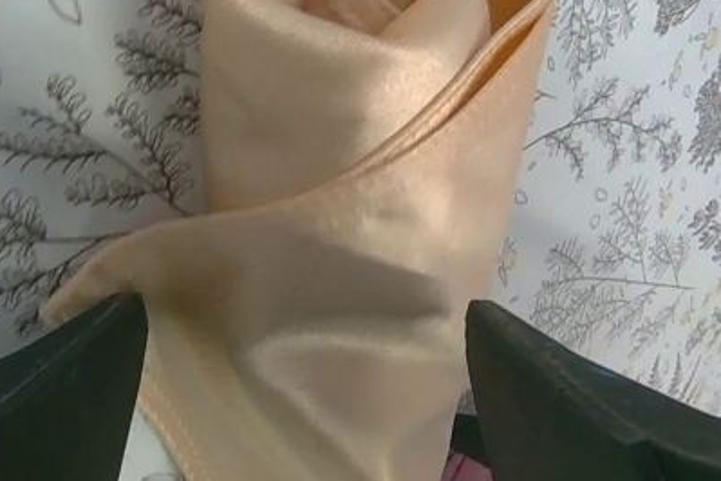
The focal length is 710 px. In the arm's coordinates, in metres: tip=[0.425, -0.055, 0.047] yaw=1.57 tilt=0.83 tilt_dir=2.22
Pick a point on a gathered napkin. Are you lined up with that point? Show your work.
Gathered napkin: at (378, 13)
Where the gripper would land if lowered vertically: (302, 314)
Offset right in the image ≈ 0.023 m
Offset up in the image ≈ 0.059 m
Image right, in the arm's axes = (cos(yaw), sin(yaw)) = (cos(1.57), sin(1.57)) = (0.001, 1.000)
Image up, in the arm's axes = (-sin(yaw), cos(yaw)) = (-1.000, 0.001)
Move = offset right * image right + offset up * image up = 0.023 * (0.001, 1.000) + 0.059 * (-1.000, 0.001) = (-0.059, 0.023) m
Target = tip + move = (0.425, -0.055) + (-0.059, 0.023) = (0.366, -0.032) m
Length of the move = sqrt((-0.059)^2 + 0.023^2) = 0.063 m
Lined up (within 0.02 m)? 0.063 >= 0.02, so no
